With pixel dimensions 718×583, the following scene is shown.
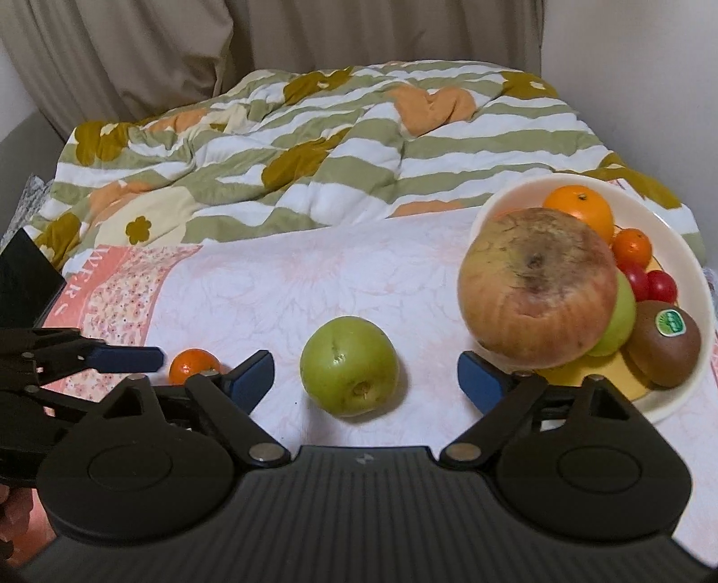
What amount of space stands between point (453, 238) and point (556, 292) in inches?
6.05

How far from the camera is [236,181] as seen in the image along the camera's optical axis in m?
0.646

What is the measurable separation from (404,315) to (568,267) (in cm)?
12.5

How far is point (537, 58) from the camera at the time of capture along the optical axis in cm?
93.7

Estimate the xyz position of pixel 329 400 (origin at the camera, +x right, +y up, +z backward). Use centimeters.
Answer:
(-1.7, -6.3, -16.0)

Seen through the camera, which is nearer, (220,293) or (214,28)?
(220,293)

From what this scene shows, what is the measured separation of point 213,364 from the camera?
0.626 ft

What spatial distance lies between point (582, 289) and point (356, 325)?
4.24 inches

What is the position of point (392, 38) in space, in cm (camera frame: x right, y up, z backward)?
(11.0, 88.6, -101.9)

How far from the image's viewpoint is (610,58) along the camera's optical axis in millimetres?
569

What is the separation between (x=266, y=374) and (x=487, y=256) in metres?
0.100

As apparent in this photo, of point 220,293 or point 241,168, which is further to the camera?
point 241,168

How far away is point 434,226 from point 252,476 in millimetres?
251

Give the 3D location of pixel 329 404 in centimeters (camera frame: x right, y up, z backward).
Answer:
(-1.7, -6.5, -16.1)

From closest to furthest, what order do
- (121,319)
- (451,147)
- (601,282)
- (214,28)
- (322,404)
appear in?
(601,282)
(322,404)
(121,319)
(451,147)
(214,28)

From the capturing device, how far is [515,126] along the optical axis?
0.646 m

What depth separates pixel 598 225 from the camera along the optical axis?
0.184m

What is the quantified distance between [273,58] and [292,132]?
23.47 inches

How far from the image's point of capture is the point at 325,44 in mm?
1048

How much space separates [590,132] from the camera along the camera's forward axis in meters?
0.601

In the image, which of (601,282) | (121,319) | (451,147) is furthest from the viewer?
(451,147)

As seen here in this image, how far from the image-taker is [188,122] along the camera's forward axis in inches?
32.79

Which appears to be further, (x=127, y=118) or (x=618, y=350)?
(x=127, y=118)
